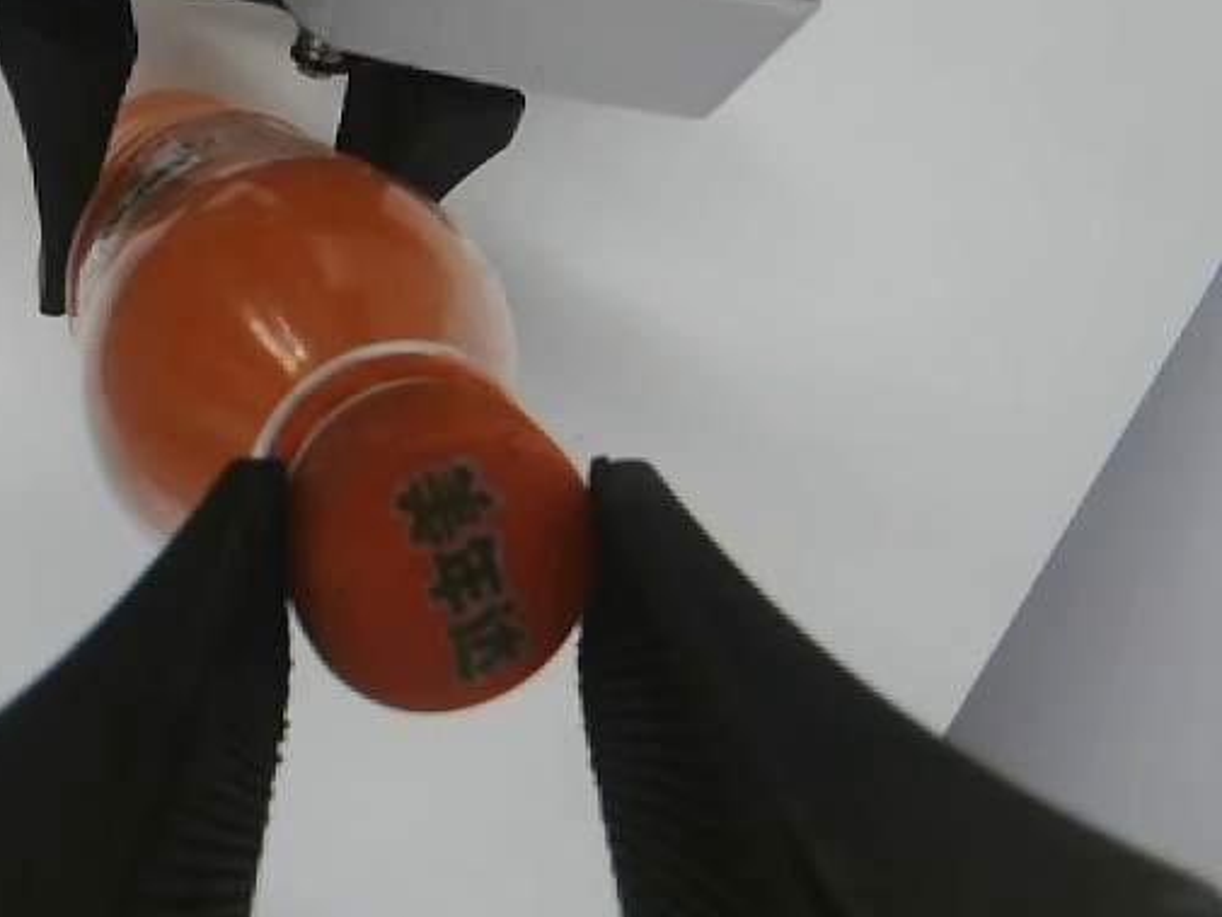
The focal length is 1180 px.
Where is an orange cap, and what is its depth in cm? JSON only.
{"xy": [439, 511], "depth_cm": 10.6}
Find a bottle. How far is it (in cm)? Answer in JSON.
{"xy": [279, 301], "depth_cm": 14.8}
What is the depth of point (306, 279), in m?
0.150
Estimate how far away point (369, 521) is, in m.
0.106
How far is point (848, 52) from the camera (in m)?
0.389
